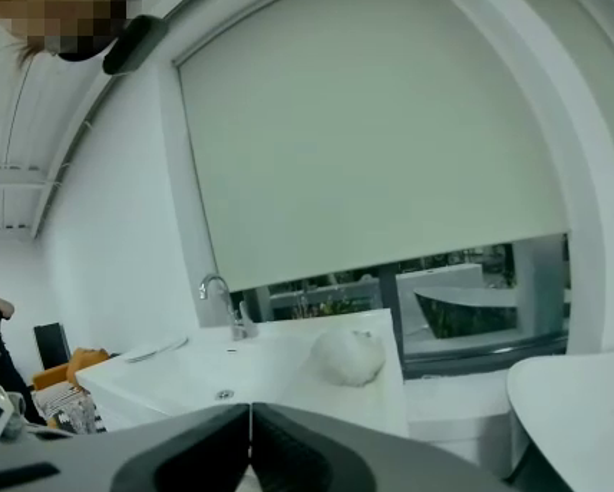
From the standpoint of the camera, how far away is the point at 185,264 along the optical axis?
2.931ft

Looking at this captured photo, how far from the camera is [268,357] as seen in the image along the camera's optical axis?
1.970 ft

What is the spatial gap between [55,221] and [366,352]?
3.637 metres

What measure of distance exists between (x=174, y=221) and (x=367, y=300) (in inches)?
40.50

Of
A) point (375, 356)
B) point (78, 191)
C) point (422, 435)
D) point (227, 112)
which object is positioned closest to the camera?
point (375, 356)

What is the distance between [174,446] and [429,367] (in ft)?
3.782

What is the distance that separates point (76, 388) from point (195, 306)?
5.515ft

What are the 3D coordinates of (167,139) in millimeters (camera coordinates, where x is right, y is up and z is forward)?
(-699, 602, 967)

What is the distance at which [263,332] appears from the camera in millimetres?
746

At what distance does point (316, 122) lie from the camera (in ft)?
2.988

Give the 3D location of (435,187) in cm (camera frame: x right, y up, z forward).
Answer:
(47.4, 22.4, 78.7)

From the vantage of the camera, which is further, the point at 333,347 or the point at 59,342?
the point at 59,342

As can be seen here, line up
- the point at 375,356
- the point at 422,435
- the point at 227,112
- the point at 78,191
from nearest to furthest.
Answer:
the point at 375,356 → the point at 422,435 → the point at 227,112 → the point at 78,191

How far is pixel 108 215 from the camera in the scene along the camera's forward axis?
1148 mm

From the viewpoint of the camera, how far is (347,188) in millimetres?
875

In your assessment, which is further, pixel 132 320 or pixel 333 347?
pixel 132 320

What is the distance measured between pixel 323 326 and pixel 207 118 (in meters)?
1.219

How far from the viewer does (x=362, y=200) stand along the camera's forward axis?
2.822 ft

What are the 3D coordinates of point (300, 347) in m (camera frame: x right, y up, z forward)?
(-0.010, -0.304, 0.608)

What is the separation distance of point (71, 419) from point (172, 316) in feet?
2.585

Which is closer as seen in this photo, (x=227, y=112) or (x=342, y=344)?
(x=342, y=344)

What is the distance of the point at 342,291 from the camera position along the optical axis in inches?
44.52

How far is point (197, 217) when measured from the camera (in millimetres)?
1034
